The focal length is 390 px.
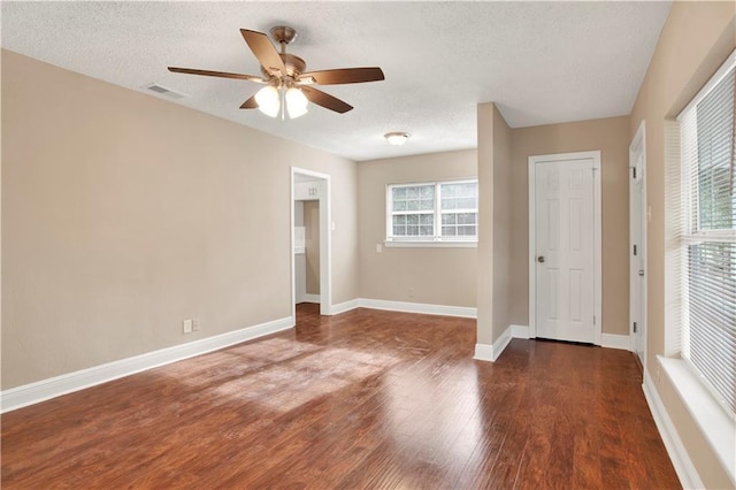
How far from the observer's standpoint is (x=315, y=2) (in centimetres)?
230

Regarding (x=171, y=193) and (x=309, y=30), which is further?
(x=171, y=193)

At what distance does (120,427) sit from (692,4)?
13.4ft

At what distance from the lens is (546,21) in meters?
2.49

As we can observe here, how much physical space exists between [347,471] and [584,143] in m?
4.35

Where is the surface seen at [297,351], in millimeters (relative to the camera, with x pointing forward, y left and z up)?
(4410, 790, -1188)

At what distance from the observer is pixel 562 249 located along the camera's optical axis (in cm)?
476

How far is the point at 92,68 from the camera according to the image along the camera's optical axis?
3215 millimetres

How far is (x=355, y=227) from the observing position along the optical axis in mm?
7133

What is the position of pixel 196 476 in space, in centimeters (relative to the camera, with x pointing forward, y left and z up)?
(211, 92, -124)

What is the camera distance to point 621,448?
7.76 ft

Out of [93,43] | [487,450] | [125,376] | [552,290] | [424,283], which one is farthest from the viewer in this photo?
[424,283]

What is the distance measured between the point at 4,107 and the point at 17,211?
746mm

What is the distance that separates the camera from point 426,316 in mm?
6262

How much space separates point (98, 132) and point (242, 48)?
1590 millimetres

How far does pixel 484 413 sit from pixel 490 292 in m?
1.47

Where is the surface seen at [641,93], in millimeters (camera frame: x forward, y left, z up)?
(3531, -2443, 1353)

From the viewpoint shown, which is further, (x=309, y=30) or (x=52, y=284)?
(x=52, y=284)

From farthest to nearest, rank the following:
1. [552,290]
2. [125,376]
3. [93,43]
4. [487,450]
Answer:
[552,290]
[125,376]
[93,43]
[487,450]

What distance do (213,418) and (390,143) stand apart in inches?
157

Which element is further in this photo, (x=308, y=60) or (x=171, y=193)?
(x=171, y=193)

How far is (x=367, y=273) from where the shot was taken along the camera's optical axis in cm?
709

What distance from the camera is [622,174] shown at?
14.6 ft
